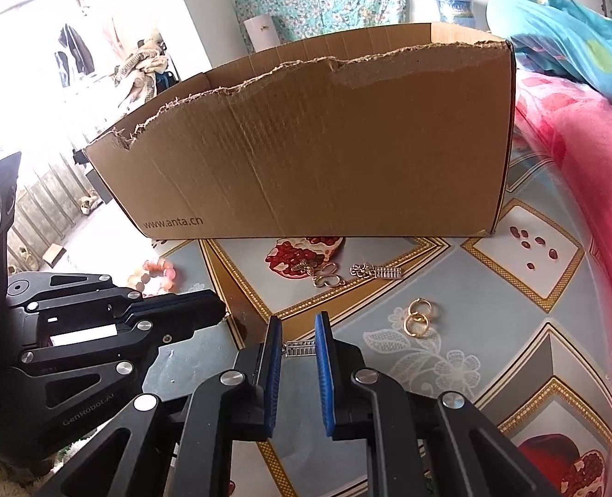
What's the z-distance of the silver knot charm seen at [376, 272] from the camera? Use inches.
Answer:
The depth is 6.2 inches.
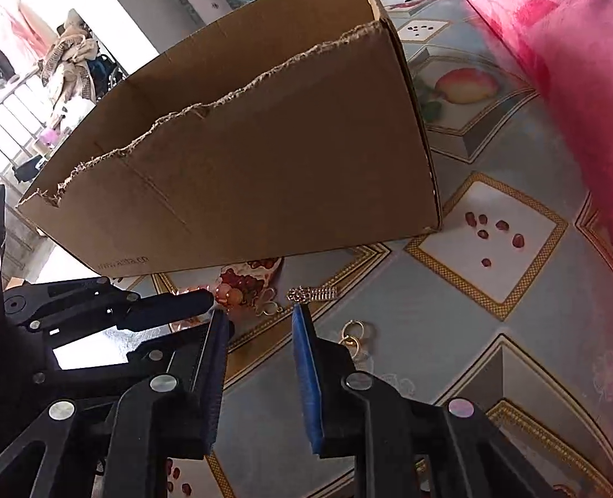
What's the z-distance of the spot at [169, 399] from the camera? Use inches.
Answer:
The depth is 2.8 inches.
